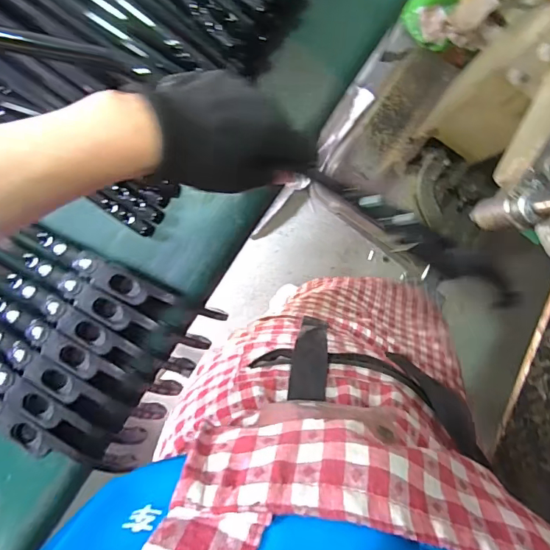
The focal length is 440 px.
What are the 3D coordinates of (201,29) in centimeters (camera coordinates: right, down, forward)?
(-6.9, -23.7, 41.5)

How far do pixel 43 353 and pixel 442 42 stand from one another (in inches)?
46.34

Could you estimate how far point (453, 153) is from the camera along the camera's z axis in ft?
3.307

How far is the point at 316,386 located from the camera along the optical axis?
36.6 centimetres

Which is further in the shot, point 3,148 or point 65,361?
point 65,361

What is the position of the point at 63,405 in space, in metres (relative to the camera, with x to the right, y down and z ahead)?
(-0.199, 0.123, 0.483)

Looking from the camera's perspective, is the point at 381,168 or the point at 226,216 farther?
the point at 381,168

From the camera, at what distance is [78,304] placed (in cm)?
48.2

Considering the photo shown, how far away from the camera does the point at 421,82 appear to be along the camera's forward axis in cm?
111.3

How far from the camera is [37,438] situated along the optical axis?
1.591 feet

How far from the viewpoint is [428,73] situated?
110.5 centimetres

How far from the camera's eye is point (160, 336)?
49.3 cm

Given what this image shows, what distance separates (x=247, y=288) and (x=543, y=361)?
0.849 metres

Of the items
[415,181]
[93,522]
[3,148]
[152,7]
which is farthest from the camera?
[415,181]

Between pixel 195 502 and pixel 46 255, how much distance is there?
0.379 m

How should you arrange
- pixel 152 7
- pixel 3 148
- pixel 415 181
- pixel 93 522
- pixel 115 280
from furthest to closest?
pixel 415 181 > pixel 115 280 > pixel 152 7 > pixel 3 148 > pixel 93 522

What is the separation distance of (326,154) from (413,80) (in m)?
0.317

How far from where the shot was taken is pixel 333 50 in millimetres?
477

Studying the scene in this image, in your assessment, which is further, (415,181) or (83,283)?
(415,181)

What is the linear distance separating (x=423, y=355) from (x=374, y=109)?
0.769 meters

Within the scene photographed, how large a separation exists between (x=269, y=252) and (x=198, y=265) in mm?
787

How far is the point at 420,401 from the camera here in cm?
39.2

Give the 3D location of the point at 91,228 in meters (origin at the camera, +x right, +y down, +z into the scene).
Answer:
(-0.188, -0.052, 0.496)
